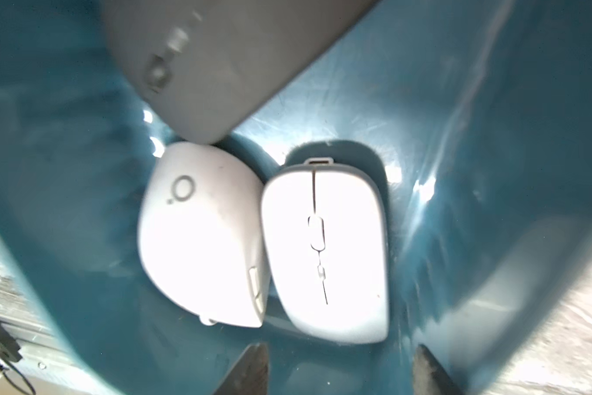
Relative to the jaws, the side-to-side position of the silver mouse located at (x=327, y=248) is 0.6 centimeters to the left.
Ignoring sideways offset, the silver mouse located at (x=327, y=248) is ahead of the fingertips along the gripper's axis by 4.1 centimeters.
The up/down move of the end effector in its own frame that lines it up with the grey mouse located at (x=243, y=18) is 9.2 centimeters up.
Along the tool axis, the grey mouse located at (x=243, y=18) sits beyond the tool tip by 3.7 centimeters.
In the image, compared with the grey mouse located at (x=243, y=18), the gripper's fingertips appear lower.
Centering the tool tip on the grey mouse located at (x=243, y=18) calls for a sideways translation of 2.9 centimeters to the left.
